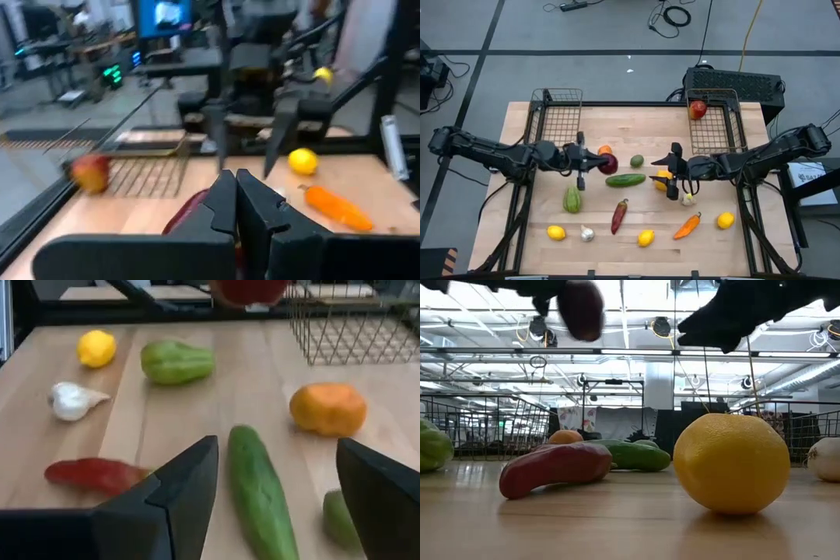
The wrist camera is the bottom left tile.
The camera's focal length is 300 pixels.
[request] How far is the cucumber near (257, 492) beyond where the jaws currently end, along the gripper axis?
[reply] Looks like 12.3 centimeters.
